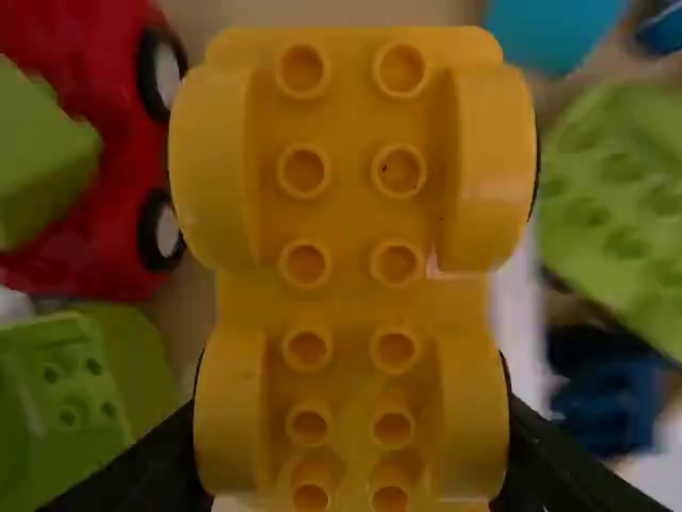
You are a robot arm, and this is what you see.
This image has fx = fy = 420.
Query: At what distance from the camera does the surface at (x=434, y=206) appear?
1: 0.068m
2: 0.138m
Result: 1
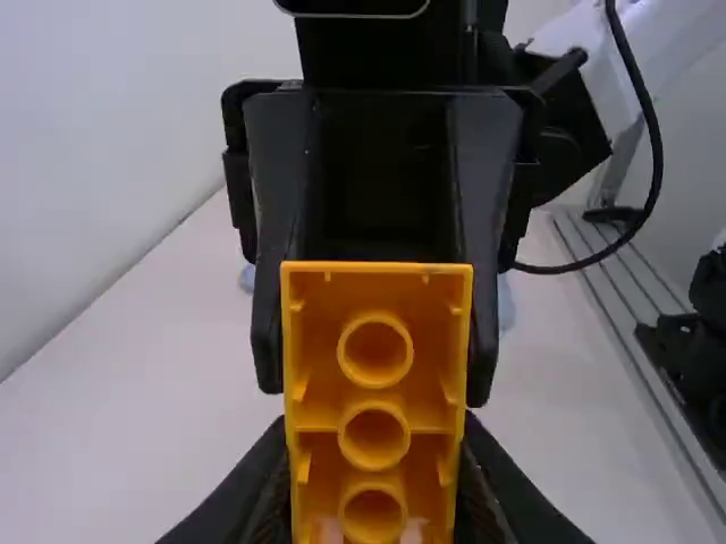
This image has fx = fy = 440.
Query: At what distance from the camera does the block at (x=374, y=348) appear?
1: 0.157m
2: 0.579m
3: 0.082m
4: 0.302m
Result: 3
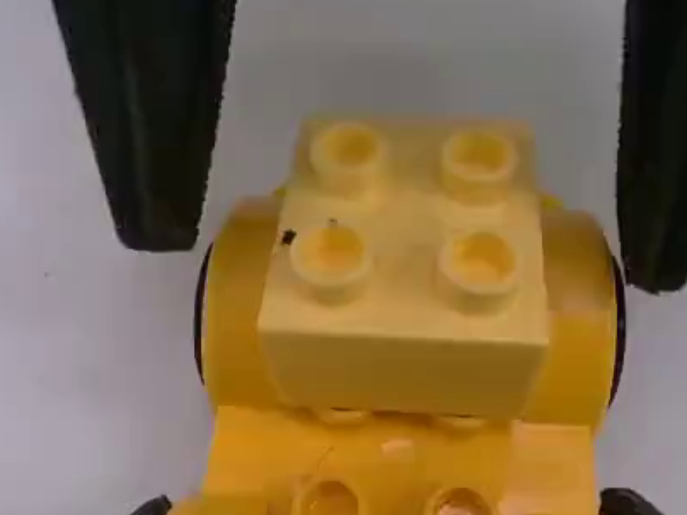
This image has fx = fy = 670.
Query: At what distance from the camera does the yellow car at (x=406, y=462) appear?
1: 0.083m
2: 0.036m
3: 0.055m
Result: 1
